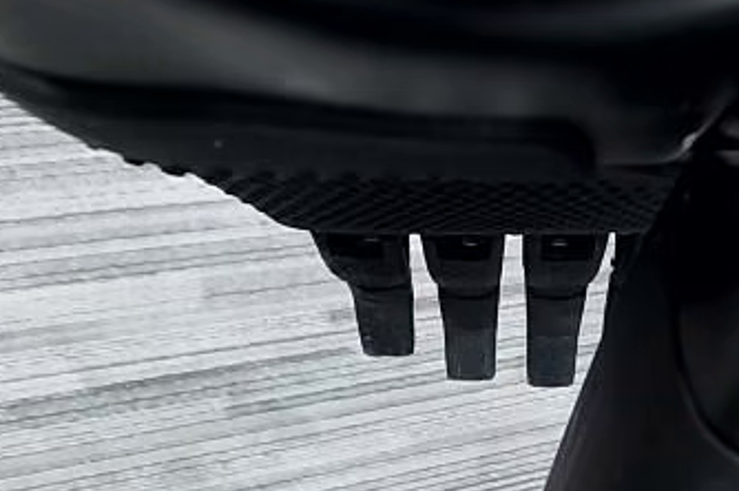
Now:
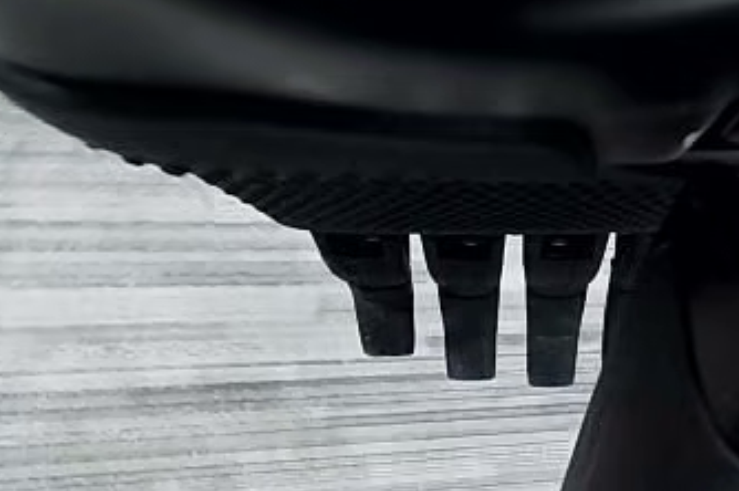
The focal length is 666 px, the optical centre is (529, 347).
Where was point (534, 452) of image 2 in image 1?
[425, 414]
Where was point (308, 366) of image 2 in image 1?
[171, 358]
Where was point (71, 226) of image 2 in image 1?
out of view
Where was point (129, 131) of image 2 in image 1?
on the gripper
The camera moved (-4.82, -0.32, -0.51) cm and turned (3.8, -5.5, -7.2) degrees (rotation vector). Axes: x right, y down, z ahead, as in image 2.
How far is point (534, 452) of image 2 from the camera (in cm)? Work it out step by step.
Match in image 1: (425, 414)
Lens distortion: small
With the camera's turn undone = (425, 414) rotated by (-3.8, 5.5, 7.2) degrees = (479, 448)
Disparity in x = 479 − 534 = -55 px
Pixels from centre = 479 − 529 = -50 px
Depth = (focal length × move right − pixels from centre × move ahead) / disparity = (666 × (-4.82) − (-50) × (-0.51)) / (-55) = (-3210.12 − 25.5) / (-55) = -3235.62 / (-55) = 58.8 cm
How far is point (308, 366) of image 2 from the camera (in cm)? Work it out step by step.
Match in image 1: (171, 358)
Lens distortion: small
With the camera's turn undone = (171, 358) rotated by (-3.8, 5.5, 7.2) degrees = (248, 362)
Disparity in x = 248 − 308 = -60 px
Pixels from centre = 248 − 529 = -281 px
Depth = (focal length × move right − pixels from centre × move ahead) / disparity = (666 × (-4.82) − (-281) × (-0.51)) / (-60) = (-3210.12 − 143.31) / (-60) = -3353.43 / (-60) = 55.9 cm
